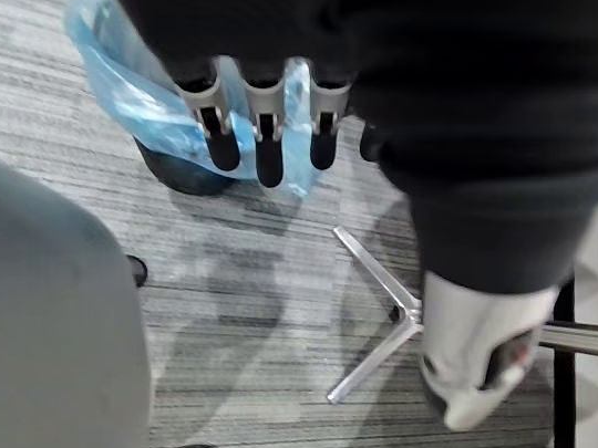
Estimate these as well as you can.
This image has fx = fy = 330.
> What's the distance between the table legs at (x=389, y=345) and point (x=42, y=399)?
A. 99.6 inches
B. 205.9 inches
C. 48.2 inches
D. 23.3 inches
D
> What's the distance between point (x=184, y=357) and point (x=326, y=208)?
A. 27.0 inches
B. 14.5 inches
B
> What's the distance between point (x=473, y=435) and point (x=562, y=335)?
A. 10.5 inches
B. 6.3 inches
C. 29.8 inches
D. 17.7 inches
D
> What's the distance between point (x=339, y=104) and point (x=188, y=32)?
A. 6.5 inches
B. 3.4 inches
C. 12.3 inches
B
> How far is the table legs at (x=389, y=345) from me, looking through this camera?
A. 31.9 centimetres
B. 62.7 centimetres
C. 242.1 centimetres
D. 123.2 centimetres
B
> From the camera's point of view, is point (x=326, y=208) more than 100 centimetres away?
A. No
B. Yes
A
